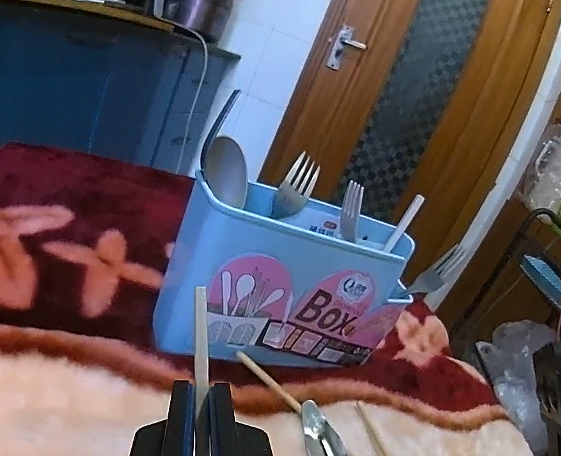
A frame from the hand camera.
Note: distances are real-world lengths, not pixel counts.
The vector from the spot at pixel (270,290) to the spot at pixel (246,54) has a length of 147.3 cm.
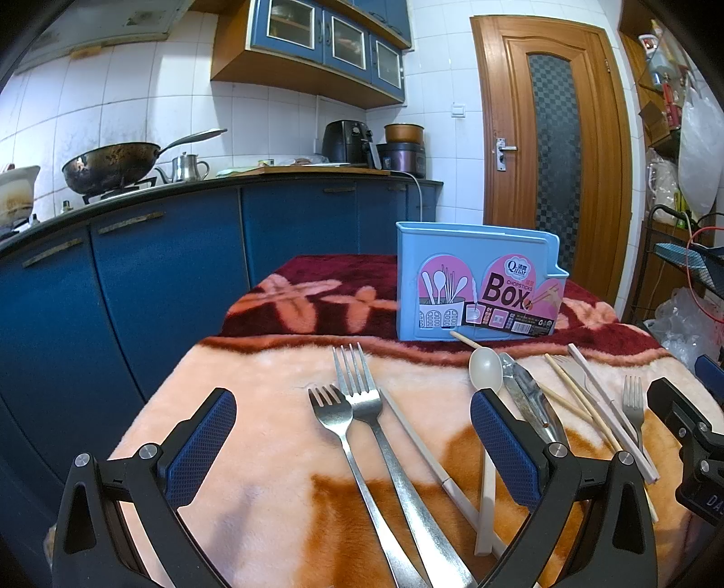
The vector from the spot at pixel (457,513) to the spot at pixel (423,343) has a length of 16.5 cm.
